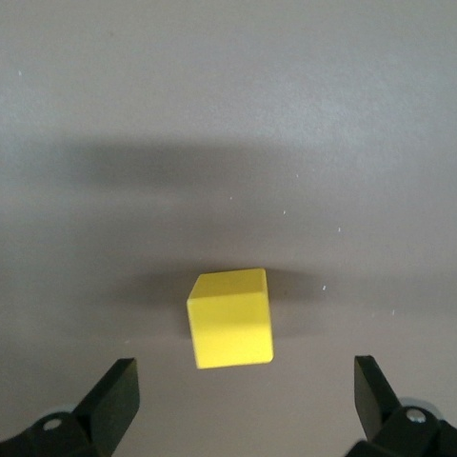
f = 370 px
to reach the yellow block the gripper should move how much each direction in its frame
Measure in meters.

left 0.014; up 0.001; forward 0.062

